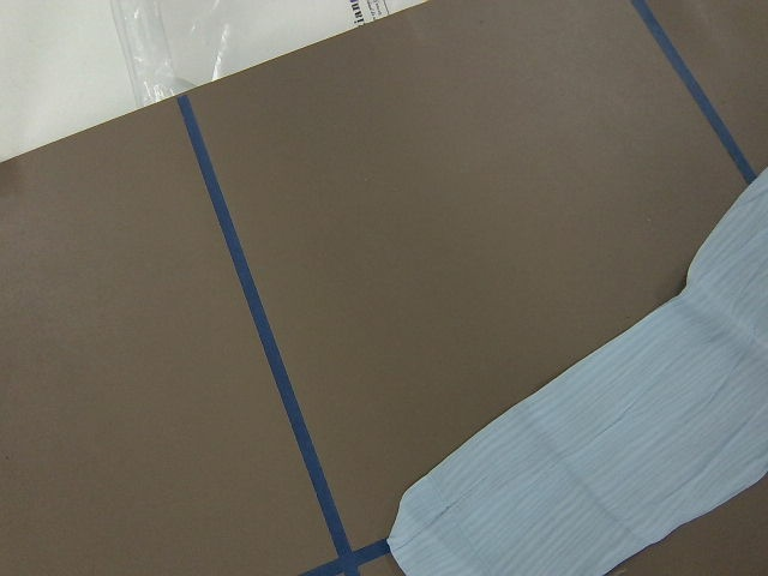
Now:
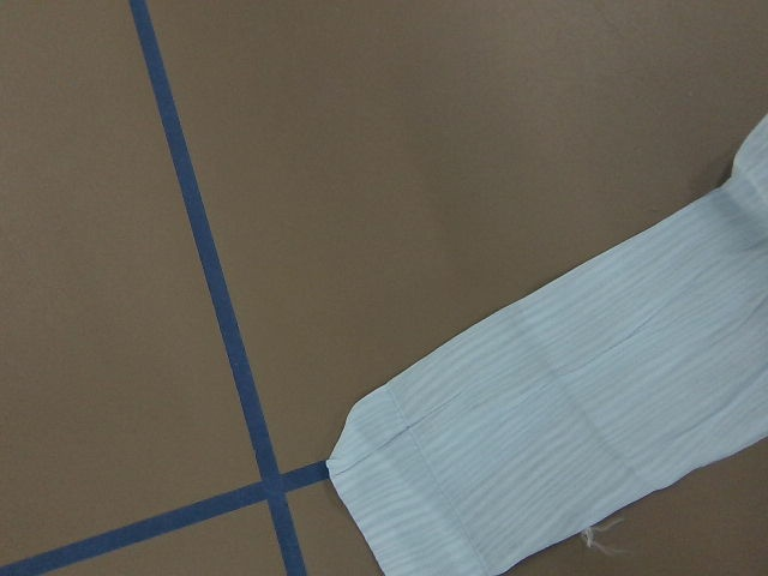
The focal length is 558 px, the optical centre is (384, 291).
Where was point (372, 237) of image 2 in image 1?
[407, 357]
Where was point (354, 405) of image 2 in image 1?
[404, 492]
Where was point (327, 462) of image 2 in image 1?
[387, 540]
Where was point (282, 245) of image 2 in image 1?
[339, 369]
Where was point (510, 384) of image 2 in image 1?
[525, 467]
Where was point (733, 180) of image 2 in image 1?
[688, 289]
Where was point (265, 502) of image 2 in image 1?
[342, 574]
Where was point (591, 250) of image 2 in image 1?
[579, 353]
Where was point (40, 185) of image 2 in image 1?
[154, 338]
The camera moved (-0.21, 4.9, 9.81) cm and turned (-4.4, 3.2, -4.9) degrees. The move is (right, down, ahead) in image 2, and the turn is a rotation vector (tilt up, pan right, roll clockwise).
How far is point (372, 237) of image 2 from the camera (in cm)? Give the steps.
Same point in image 1: (407, 357)
Lens distortion: small
Without the rotation = (407, 357) rotated by (4.4, -3.2, 4.9) degrees = (372, 314)
Parallax in y = 314 - 237 = 77 px
Pixels from centre = 314 - 291 = 23 px
Depth = (focal length × move down - pixels from centre × move ahead) / parallax = (558 × 4.9 - 23 × 9.81) / 77 = (2734.2 - 225.63) / 77 = 2508.57 / 77 = 32.6 cm
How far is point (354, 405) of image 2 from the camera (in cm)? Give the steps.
Same point in image 1: (404, 492)
Lens distortion: small
Without the rotation = (404, 492) rotated by (4.4, -3.2, 4.9) degrees = (358, 445)
Parallax in y = 445 - 405 = 40 px
Pixels from centre = 445 - 291 = 154 px
Depth = (focal length × move down - pixels from centre × move ahead) / parallax = (558 × 4.9 - 154 × 9.81) / 40 = (2734.2 - 1510.74) / 40 = 1223.46 / 40 = 30.6 cm
